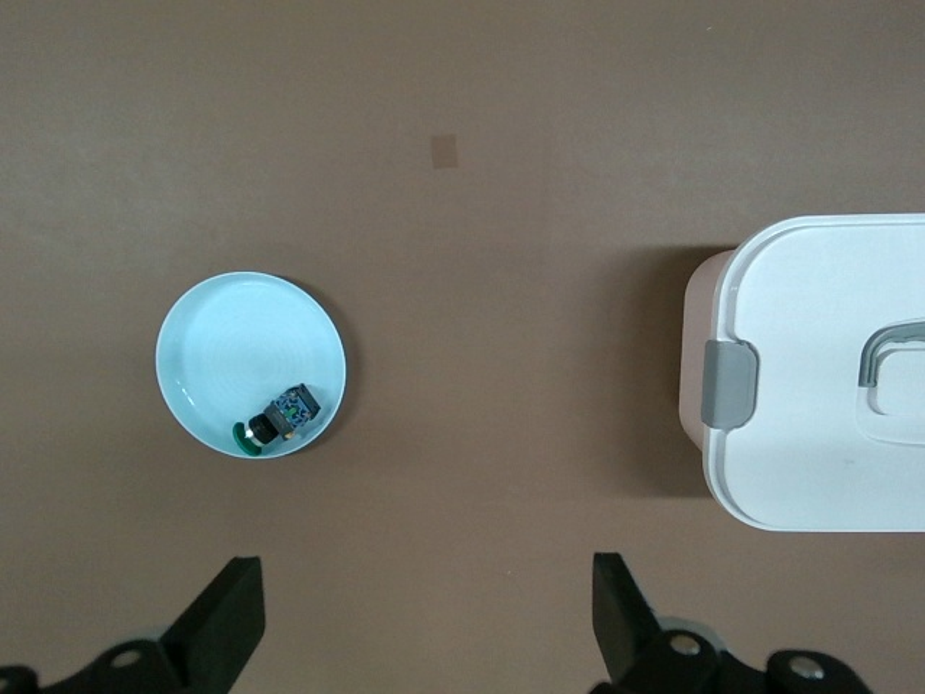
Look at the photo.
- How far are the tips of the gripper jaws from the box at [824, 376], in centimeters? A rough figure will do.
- Roughly 36 cm
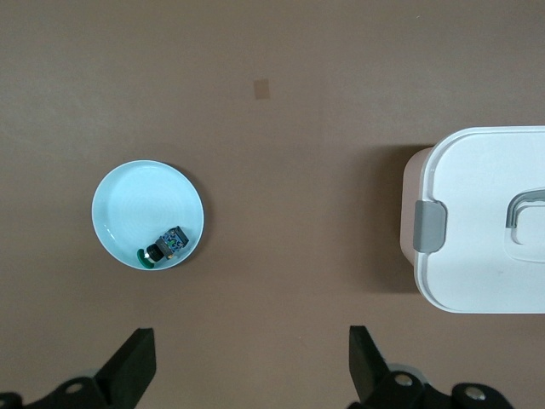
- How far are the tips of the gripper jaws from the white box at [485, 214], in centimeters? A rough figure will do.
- Roughly 36 cm
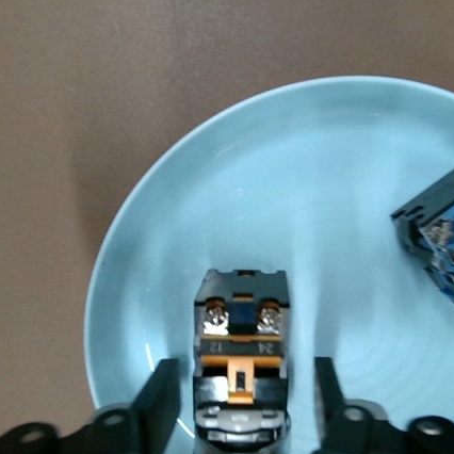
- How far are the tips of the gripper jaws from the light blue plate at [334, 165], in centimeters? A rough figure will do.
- Roughly 9 cm
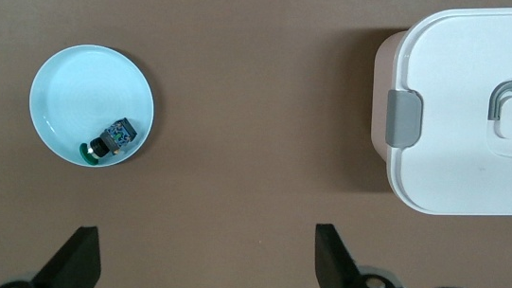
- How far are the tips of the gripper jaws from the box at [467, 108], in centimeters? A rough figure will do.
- Roughly 37 cm
